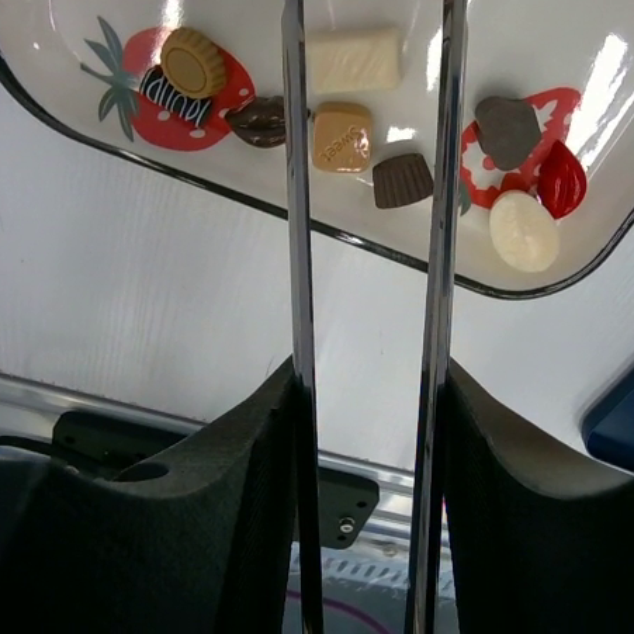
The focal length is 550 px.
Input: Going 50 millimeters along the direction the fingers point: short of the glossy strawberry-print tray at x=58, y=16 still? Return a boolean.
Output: true
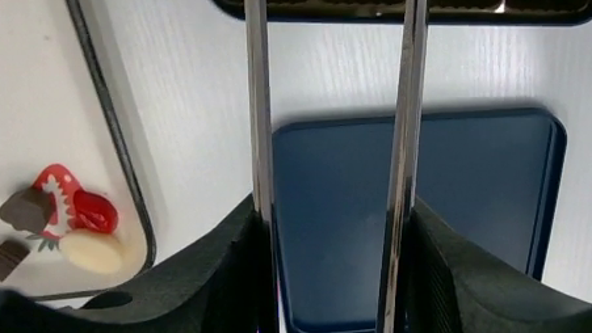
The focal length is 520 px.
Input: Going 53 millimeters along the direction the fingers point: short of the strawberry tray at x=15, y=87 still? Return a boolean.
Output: true
